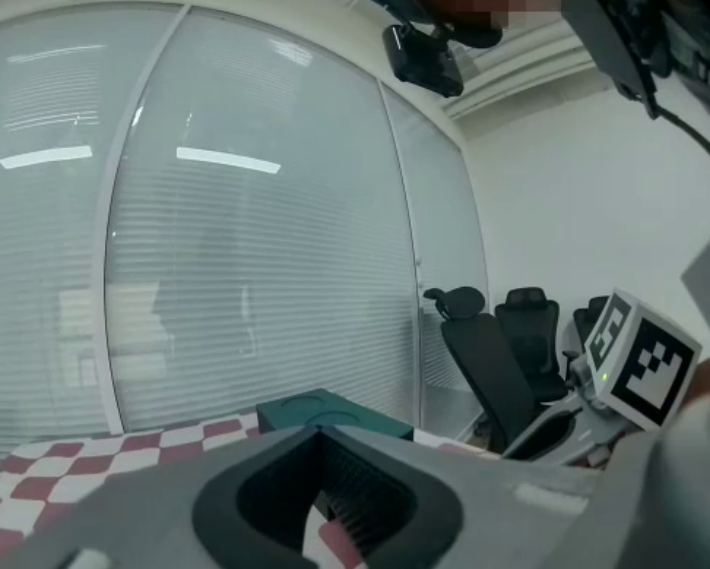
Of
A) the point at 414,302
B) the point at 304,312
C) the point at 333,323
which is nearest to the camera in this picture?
the point at 304,312

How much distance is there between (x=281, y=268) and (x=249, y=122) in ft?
1.58

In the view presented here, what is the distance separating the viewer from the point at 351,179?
0.81 metres

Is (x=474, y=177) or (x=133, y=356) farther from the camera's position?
(x=474, y=177)

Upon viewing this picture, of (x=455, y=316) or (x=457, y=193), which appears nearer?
(x=455, y=316)

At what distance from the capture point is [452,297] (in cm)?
83.6

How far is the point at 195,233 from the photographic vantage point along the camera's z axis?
439mm

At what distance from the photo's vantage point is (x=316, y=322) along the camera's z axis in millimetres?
625

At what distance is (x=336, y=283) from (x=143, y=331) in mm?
539

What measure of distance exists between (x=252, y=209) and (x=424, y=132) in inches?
53.98

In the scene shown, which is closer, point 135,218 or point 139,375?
point 139,375

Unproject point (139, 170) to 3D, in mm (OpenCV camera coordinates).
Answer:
(-496, -300, 358)

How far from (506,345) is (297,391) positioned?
0.89 meters

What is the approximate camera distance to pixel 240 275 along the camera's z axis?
1.638 ft

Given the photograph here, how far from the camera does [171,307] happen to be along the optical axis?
0.38 metres

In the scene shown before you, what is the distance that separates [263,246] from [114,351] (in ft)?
1.44

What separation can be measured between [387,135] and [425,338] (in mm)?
1009

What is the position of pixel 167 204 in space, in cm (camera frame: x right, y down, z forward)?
(-43.0, -20.8, 40.1)

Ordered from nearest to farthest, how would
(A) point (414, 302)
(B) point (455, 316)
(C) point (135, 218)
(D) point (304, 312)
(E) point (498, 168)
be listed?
(C) point (135, 218), (D) point (304, 312), (B) point (455, 316), (A) point (414, 302), (E) point (498, 168)

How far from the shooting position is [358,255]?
775mm

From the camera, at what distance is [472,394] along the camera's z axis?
1354 millimetres

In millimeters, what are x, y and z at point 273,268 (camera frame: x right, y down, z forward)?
(-215, -47, 564)

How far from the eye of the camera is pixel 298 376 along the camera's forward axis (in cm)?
56.2
